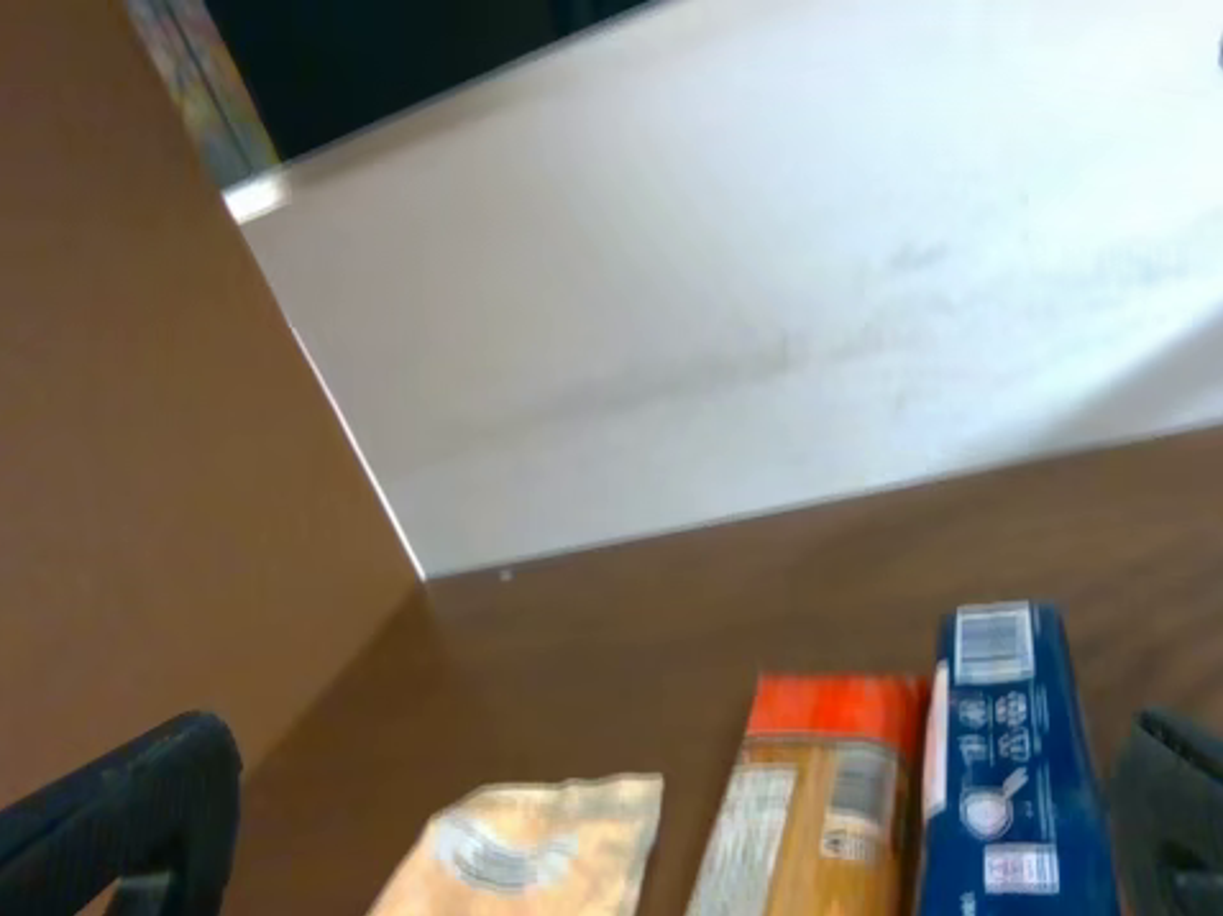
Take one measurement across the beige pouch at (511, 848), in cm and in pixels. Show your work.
Physical span ≈ 11.6 cm
Endpoints: (413, 848), (648, 848)
Span in the image = 648 - 413 = 235 px
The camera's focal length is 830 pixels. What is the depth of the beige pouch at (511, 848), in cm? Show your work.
Depth = focal length * physical span / span in the image = 830 * 11.6 / 235 = 41.0 cm
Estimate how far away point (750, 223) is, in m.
0.602
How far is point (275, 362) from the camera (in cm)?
71.1
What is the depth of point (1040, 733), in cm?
30.0
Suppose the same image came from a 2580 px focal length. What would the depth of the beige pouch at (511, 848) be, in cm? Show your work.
Depth = focal length * physical span / span in the image = 2580 * 11.6 / 235 = 127.4 cm
